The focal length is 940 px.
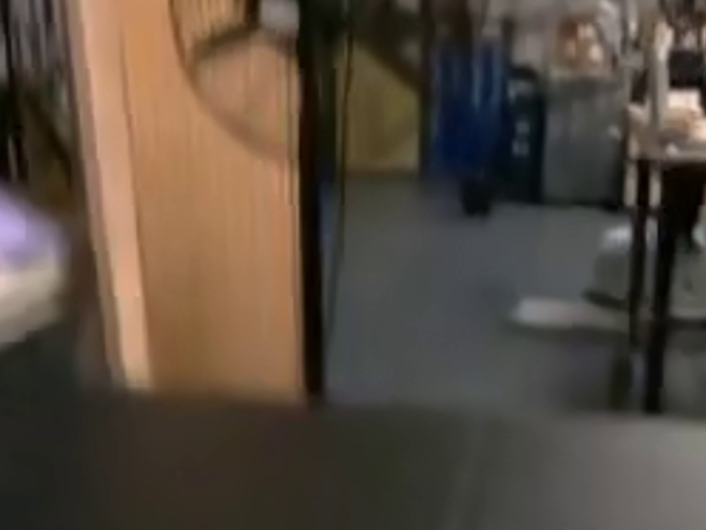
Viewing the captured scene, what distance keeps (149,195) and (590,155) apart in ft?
15.435

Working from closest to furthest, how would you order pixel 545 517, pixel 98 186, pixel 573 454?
pixel 545 517, pixel 573 454, pixel 98 186

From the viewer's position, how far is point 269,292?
2.001 metres

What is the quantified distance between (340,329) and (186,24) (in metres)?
2.194

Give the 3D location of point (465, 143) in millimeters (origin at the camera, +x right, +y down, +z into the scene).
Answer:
(767, -841, 7052)

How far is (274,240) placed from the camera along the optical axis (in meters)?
1.990

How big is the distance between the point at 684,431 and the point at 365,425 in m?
0.185

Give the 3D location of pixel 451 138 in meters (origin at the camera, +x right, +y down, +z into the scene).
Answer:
(0.669, -0.886, 7.073)

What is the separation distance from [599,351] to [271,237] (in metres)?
1.752

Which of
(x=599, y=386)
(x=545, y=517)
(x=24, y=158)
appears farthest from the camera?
(x=24, y=158)

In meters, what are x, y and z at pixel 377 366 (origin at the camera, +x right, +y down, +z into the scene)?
(0.074, 0.353, 3.275)

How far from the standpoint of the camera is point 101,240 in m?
1.119

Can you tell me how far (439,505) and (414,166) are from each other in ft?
22.063

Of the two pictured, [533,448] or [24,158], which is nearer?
[533,448]

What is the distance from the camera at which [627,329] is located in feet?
11.950

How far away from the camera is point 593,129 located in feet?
20.476

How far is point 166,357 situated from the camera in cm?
202.5

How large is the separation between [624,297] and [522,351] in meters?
0.777

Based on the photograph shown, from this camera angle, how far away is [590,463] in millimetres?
529

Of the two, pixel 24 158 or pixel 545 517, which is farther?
pixel 24 158

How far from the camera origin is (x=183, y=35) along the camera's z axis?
1.635 meters

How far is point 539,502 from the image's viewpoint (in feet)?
1.585

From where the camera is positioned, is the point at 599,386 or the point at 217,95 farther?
the point at 599,386
